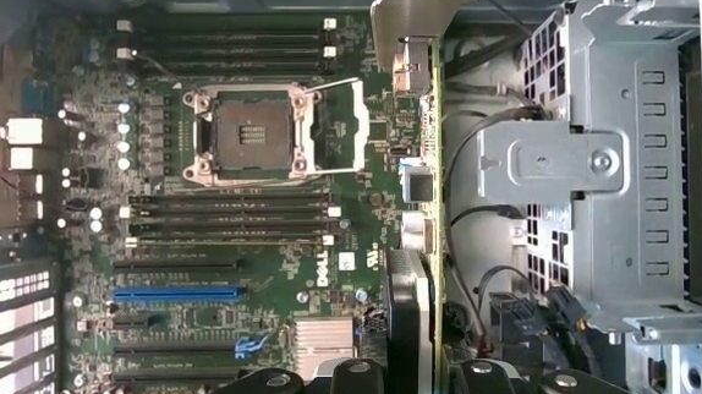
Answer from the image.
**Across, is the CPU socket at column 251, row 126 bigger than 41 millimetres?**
Yes

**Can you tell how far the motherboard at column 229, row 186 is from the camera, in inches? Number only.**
13.9

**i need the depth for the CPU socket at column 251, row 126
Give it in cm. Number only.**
35.6

